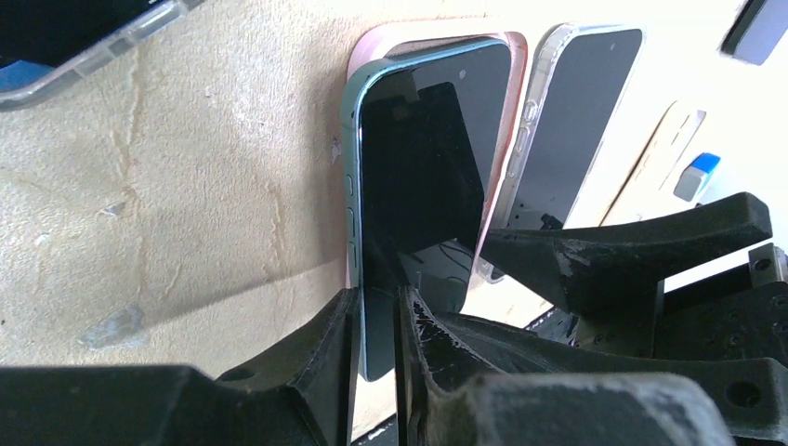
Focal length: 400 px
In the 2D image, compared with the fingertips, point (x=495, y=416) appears lower.
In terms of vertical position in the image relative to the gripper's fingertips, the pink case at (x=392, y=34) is further up.
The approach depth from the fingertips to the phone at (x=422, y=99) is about 1.3 inches.
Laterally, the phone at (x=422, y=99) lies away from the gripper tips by 0.6 inches right.
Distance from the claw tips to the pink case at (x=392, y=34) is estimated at 3.5 inches.
